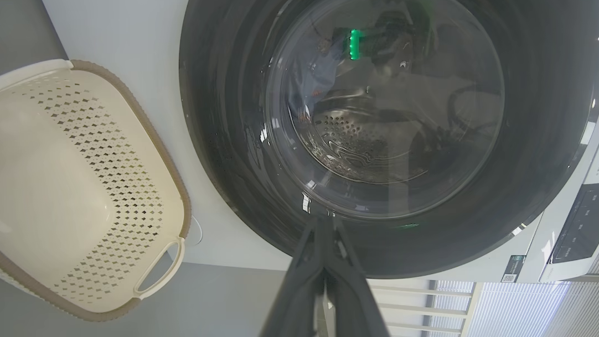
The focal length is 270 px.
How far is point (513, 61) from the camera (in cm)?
27.3
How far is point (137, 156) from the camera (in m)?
0.402
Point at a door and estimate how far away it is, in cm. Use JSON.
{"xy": [227, 149], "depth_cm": 34.2}
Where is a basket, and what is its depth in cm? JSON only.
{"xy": [88, 144], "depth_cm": 38.6}
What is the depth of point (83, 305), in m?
0.322
